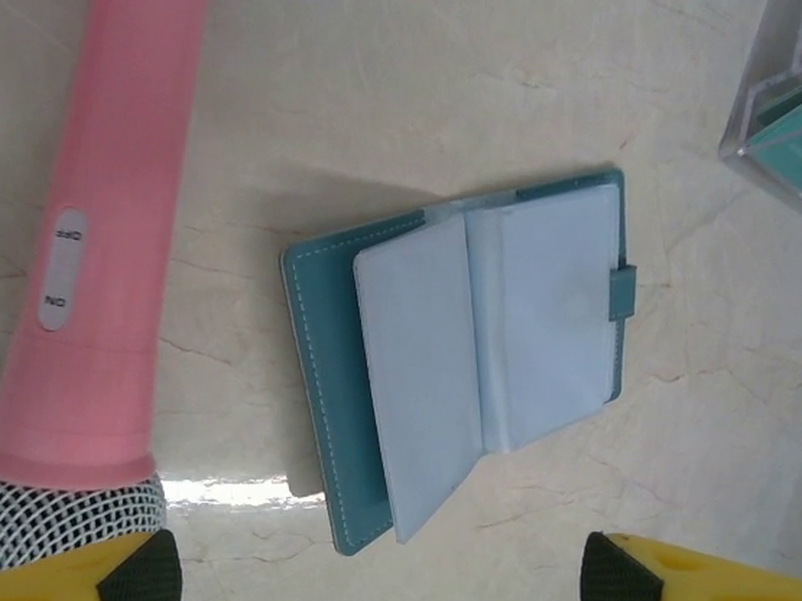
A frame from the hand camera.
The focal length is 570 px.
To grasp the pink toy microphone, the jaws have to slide left.
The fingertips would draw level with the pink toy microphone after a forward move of 0.03 m.
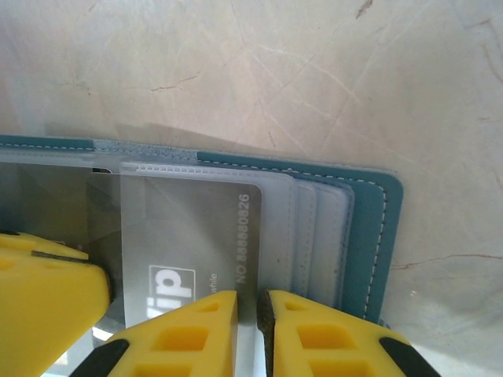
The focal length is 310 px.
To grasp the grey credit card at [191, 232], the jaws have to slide left.
